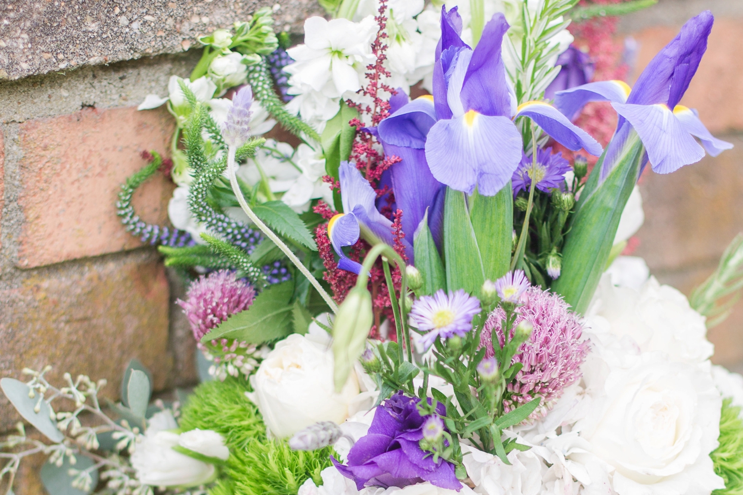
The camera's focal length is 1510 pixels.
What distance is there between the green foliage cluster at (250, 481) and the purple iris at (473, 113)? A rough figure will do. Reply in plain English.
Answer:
Measured point to point, the green foliage cluster at (250, 481) and the purple iris at (473, 113) are 180 millimeters apart.
